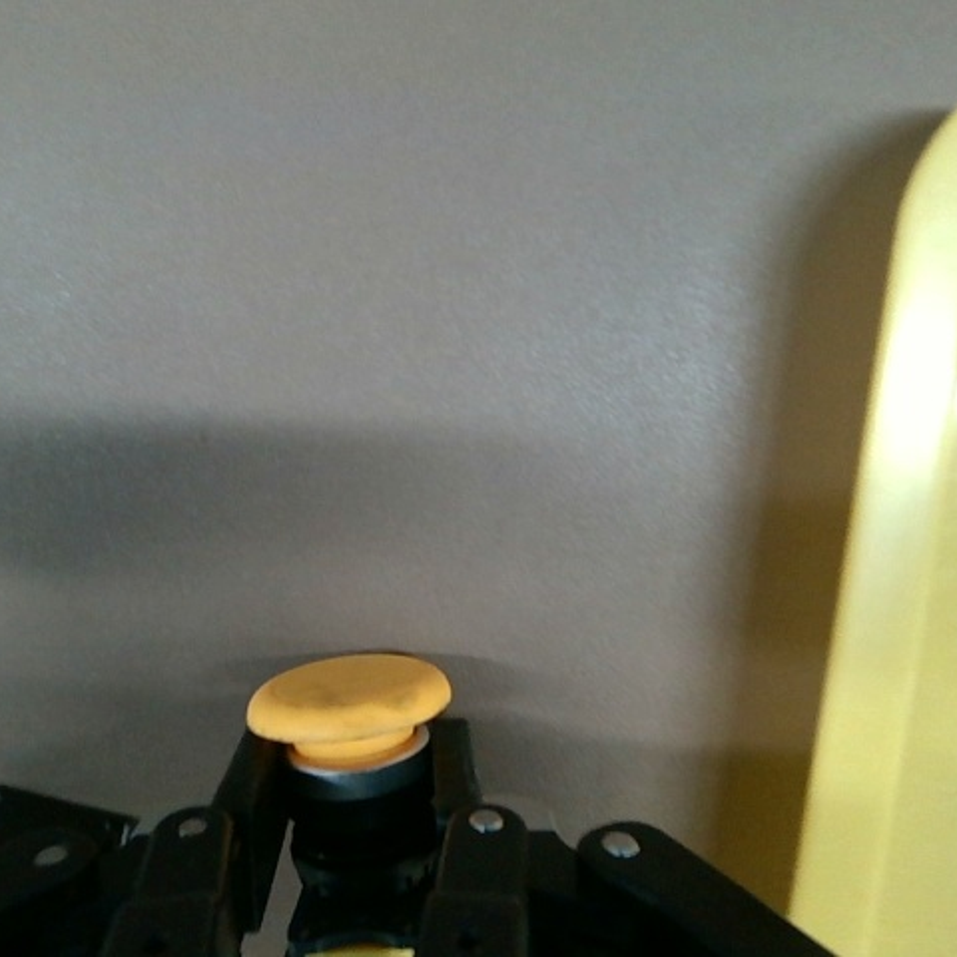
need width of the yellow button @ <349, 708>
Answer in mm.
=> 37mm.
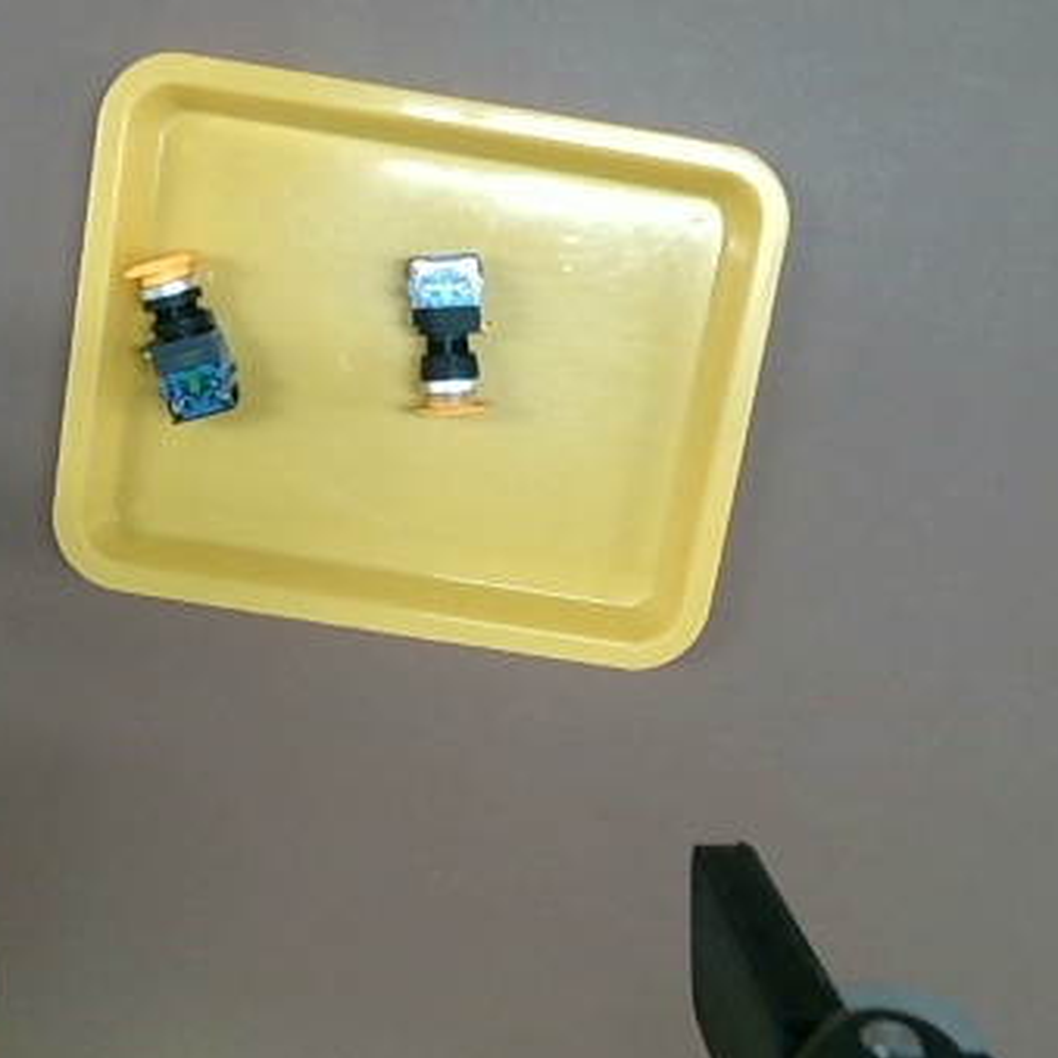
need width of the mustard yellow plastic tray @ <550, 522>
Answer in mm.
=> 331mm.
